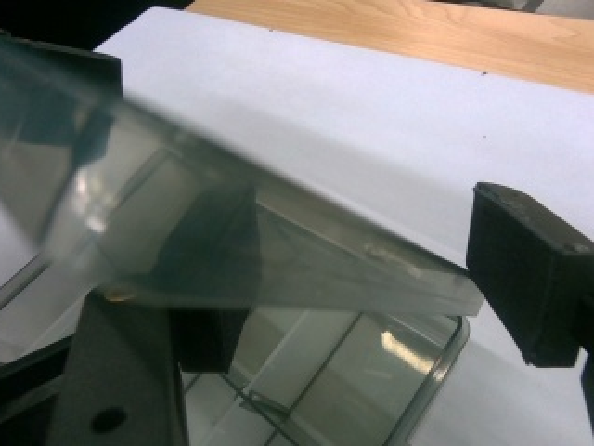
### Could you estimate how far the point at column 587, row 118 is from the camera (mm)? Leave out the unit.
204

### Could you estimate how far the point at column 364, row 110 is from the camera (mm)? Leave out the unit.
265

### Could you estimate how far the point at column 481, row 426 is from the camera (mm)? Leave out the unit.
145

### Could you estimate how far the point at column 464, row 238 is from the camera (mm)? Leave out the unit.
190

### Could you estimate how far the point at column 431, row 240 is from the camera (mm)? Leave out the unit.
195

